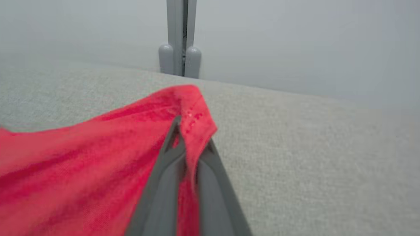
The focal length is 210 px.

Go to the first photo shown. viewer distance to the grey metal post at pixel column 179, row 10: 0.450 m
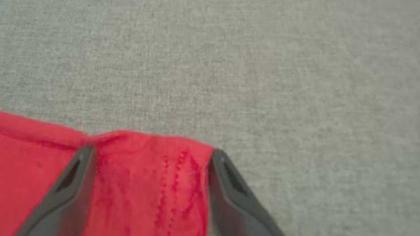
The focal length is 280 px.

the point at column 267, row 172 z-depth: 0.102 m
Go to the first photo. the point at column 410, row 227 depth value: 0.167 m
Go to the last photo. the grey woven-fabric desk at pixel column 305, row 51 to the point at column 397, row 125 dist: 0.048 m
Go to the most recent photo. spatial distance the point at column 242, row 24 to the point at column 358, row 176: 0.087 m
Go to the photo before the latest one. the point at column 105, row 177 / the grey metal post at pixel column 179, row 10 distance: 0.417 m
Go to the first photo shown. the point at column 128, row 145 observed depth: 0.164 m
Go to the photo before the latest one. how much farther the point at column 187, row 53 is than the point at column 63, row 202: 0.391 m
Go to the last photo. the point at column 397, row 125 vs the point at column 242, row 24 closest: The point at column 397, row 125
